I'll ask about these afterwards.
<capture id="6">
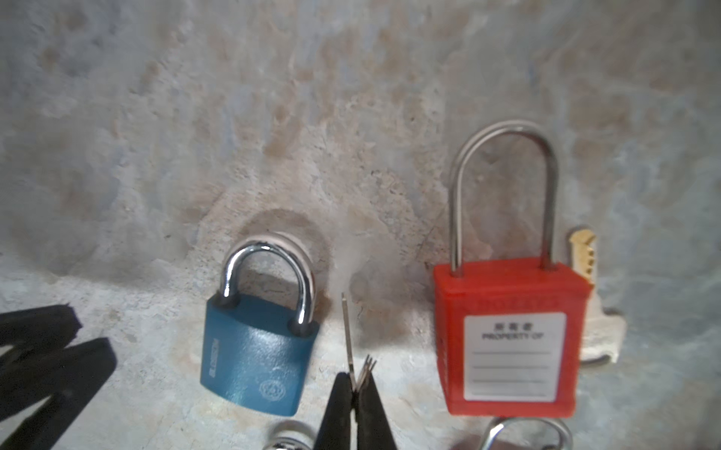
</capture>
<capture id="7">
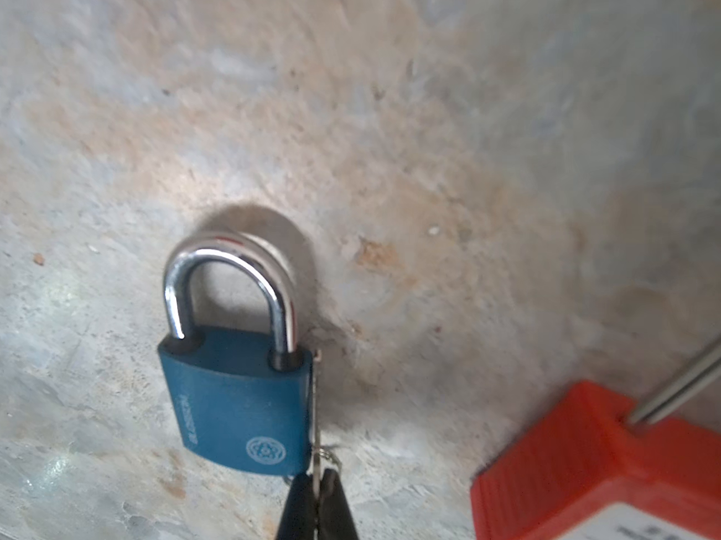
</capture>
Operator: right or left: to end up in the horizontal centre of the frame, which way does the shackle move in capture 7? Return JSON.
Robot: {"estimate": "right"}
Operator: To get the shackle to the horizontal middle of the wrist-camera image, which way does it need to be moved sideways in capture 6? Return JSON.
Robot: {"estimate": "left"}
